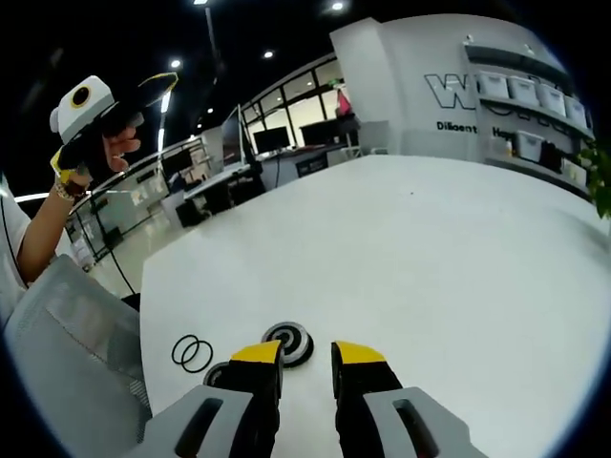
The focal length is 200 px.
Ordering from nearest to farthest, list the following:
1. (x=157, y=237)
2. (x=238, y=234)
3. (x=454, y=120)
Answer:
1. (x=238, y=234)
2. (x=454, y=120)
3. (x=157, y=237)

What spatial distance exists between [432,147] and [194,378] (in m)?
1.258

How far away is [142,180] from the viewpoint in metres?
3.794

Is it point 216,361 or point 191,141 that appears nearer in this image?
point 216,361

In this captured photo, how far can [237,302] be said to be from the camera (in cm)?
23.0

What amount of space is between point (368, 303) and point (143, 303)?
0.368m

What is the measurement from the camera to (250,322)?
0.199m

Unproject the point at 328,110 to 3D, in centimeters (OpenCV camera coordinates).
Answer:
(37.2, -236.0, 299.8)

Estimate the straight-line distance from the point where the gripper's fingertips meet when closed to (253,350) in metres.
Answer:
0.050

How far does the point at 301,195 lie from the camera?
1.876ft

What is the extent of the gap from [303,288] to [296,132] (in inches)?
166.71

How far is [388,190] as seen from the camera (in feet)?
1.520

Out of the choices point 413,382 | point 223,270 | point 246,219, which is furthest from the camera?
point 246,219

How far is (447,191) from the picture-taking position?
0.390 metres

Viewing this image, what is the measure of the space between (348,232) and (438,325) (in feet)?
0.679

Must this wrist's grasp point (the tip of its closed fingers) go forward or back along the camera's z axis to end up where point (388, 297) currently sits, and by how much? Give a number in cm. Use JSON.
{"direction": "forward", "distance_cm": 6.2}

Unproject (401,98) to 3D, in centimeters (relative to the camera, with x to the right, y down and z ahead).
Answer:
(102.8, -159.1, 161.6)

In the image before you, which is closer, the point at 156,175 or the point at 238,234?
the point at 238,234

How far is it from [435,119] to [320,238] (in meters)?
2.337

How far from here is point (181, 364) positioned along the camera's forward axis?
0.153 metres

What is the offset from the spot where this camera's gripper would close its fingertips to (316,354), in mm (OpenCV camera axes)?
(3, 32, 27)

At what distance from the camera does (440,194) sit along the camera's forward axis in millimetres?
382

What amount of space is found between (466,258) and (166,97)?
3.738m

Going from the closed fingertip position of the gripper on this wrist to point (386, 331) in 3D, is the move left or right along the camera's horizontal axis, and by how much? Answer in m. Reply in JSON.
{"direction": "right", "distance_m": 0.064}

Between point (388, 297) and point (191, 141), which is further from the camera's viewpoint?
point (191, 141)

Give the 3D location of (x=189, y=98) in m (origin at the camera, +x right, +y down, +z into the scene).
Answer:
(-2.271, -2.780, 2.619)

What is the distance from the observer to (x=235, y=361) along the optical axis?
0.240ft
